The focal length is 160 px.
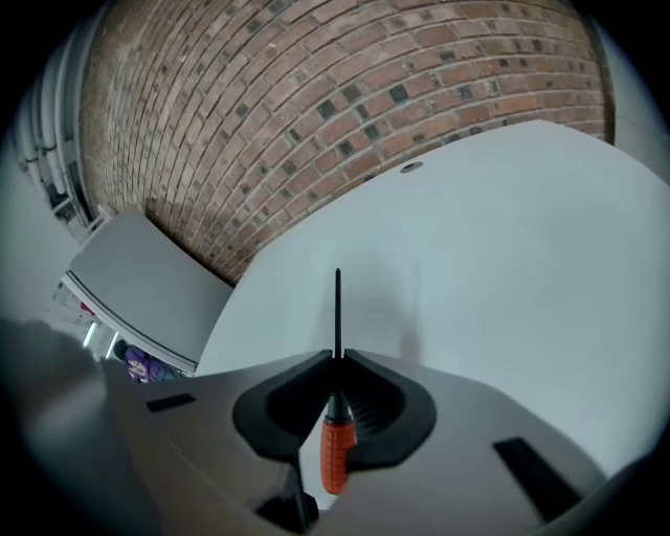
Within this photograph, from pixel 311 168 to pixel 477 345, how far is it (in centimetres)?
55.0

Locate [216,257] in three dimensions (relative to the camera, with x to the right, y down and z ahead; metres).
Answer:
(-0.733, -0.096, 0.809)

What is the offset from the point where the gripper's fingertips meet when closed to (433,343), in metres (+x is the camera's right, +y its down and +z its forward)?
(0.087, 0.006, 0.007)

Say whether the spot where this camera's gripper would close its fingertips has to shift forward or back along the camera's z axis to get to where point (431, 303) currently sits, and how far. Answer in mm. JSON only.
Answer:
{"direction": "forward", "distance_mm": 29}

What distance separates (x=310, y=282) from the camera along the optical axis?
0.934 feet

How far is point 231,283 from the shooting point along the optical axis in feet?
3.272

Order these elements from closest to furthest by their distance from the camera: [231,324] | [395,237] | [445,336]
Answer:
1. [445,336]
2. [395,237]
3. [231,324]

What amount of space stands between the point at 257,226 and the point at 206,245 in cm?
41.7

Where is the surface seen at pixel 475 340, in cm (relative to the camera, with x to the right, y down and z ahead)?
(10.7, 5.3, 9.4)

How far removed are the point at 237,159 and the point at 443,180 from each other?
0.606 m

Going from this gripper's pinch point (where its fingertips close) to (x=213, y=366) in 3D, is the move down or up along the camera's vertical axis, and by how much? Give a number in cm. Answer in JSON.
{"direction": "down", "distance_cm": 20.7}

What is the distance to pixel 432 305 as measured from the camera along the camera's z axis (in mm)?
134

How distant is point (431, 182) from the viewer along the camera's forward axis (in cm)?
25.0

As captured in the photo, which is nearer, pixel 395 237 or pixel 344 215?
pixel 395 237

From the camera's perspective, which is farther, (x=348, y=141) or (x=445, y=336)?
(x=348, y=141)

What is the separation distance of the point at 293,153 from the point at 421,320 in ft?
1.750

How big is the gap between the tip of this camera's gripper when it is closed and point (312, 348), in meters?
0.094

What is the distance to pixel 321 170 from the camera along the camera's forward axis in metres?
0.439

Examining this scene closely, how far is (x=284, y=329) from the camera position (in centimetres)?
24.6

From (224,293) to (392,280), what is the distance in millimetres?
1030

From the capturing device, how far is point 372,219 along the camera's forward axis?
0.291 metres

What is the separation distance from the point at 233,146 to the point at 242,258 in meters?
0.561

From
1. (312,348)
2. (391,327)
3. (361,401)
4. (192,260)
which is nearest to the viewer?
(361,401)

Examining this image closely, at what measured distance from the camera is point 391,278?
0.182 metres

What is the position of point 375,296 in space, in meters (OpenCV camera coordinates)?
(0.043, 0.028, 0.180)

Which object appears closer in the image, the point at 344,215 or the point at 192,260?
the point at 344,215

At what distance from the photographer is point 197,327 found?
658 mm
